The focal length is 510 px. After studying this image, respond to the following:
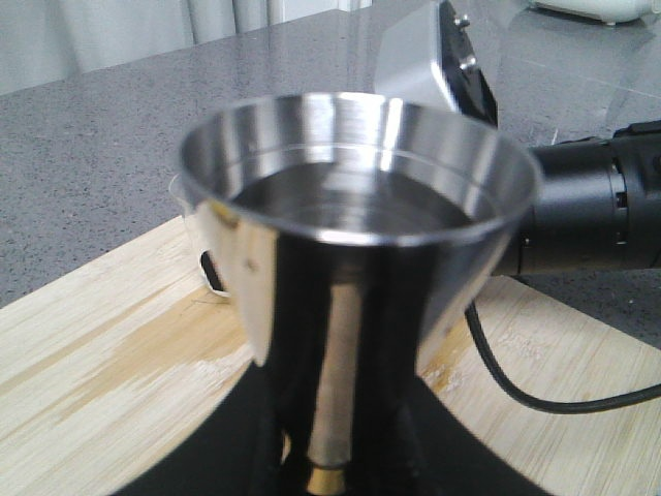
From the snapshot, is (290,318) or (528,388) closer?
(290,318)

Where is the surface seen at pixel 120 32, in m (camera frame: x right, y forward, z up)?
(-0.235, 0.573, 0.217)

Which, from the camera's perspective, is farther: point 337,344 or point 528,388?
point 528,388

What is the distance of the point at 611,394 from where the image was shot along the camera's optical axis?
9.11 inches

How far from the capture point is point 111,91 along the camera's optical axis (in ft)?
1.695

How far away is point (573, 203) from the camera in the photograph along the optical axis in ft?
0.657

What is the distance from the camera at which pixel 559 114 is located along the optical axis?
510 millimetres

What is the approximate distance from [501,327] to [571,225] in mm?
79

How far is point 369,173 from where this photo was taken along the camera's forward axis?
0.097 m

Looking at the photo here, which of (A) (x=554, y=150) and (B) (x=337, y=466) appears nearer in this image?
(B) (x=337, y=466)

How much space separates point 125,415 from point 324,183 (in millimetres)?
170

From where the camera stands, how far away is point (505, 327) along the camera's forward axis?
0.261m

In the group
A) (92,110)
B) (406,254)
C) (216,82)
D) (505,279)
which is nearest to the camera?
(406,254)

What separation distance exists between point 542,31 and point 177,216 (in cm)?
60.9

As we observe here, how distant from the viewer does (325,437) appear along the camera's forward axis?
82 millimetres

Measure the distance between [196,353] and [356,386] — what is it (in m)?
0.187

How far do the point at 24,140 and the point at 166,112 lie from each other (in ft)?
0.394

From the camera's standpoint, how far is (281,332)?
6.6 centimetres

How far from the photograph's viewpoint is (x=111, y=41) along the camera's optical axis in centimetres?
57.3

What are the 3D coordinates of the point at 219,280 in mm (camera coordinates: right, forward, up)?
(-55, 250, -26)

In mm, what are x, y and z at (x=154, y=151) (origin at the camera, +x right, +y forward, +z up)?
(-147, 425, 63)

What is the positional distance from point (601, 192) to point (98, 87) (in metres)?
0.487

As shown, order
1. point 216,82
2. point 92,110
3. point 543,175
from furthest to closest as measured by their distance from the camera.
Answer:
point 216,82, point 92,110, point 543,175
